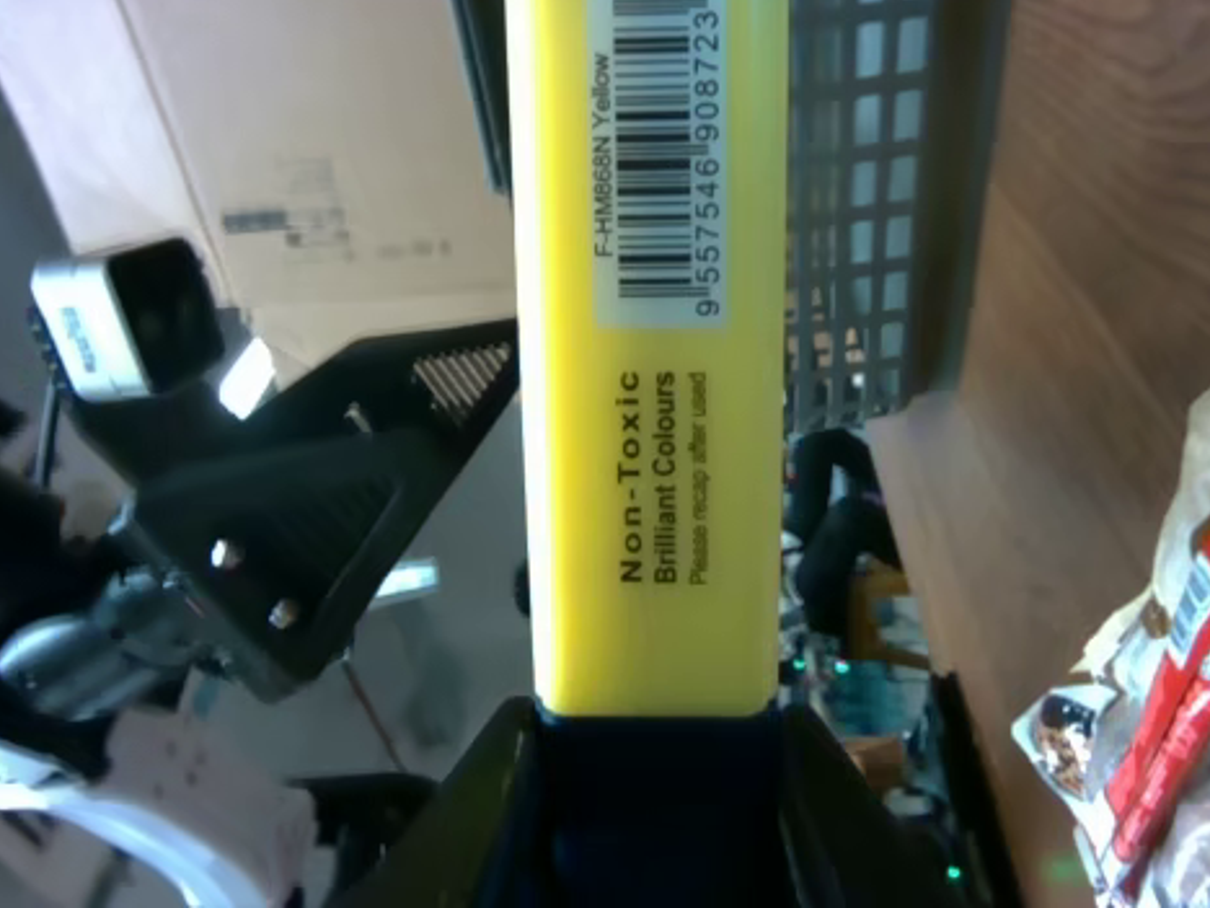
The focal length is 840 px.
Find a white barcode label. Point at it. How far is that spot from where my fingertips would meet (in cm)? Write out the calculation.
Where the fingertips would meet: pixel (670, 747), depth ~ 9.5 cm
White barcode label: pixel (683, 192), depth ~ 7.5 cm
Ahead = object depth - fingertip depth = 7.5 - 9.5 = -2.0 cm
Right of the fingertips ~ 0.1 cm
Down from the fingertips ~ -5.7 cm
Total distance = sqrt(ahead**2 + right**2 + down**2) = sqrt((-2.0)**2 + 0.1**2 + (-5.7)**2) = 6.0 cm
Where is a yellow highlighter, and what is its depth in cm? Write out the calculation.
Location: (647, 55)
Opposite edges: (520, 346), (782, 346)
Size in the image = 782 - 520 = 262 px
Physical size ~ 2.5 cm
Distance from the camera = focal length * physical size / size in the image = 840 * 2.5 / 262 = 8.0 cm
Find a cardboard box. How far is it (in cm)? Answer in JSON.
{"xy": [241, 104], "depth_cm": 78.0}
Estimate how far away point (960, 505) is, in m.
0.57
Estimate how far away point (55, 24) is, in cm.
75.0
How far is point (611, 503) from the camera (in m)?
0.08
